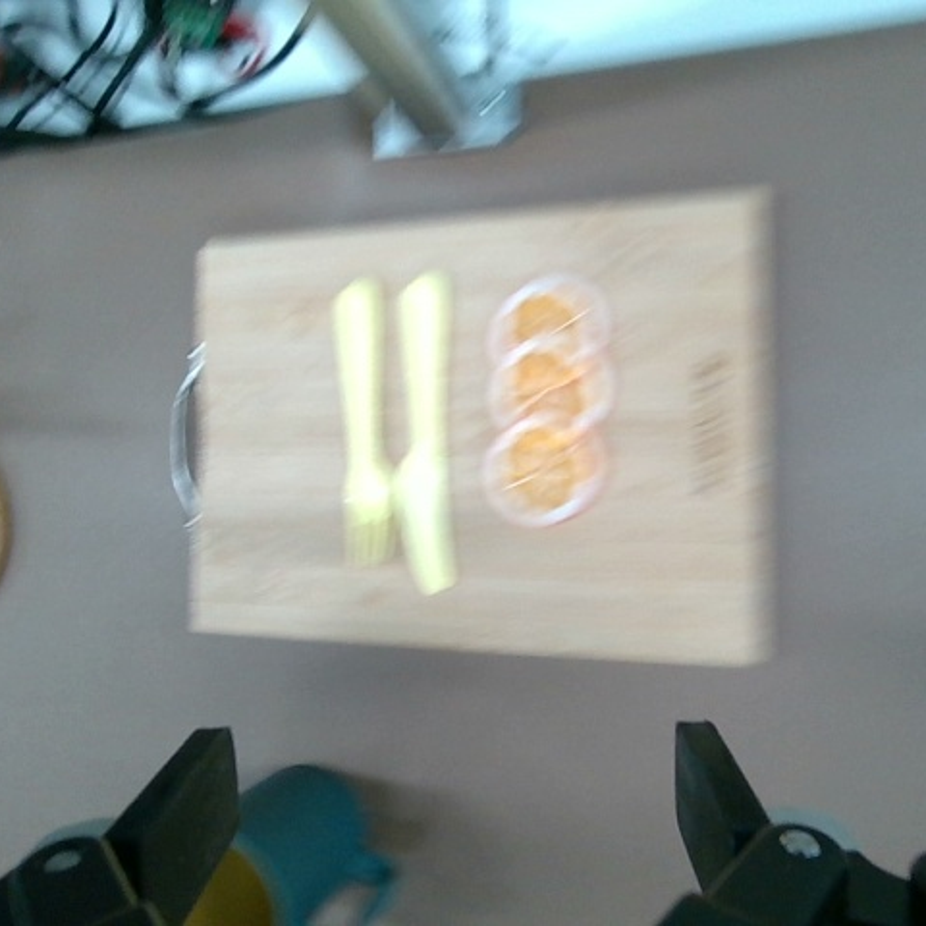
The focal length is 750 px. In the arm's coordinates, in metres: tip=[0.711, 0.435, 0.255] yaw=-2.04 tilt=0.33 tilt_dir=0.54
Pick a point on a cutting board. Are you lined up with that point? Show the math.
Cutting board: at (658, 577)
Where the gripper would land: (607, 603)
Error right in the picture: about 0.025 m
Error up in the picture: about 0.014 m
Picture right, in the arm's axes = (cos(yaw), sin(yaw)) = (cos(-2.04), sin(-2.04)) = (-0.452, -0.892)
Picture up, in the arm's axes = (-sin(yaw), cos(yaw)) = (0.892, -0.452)
Move = error right * picture right + error up * picture up = 0.025 * (-0.452, -0.892) + 0.014 * (0.892, -0.452) = (0.001, -0.029) m
New position = tip + move = (0.711, 0.435) + (0.001, -0.029) = (0.712, 0.406) m
Distance to move = sqrt(0.001^2 + (-0.029)^2) = 0.029 m
Lined up (within 0.02 m)? 0.029 >= 0.02, so no
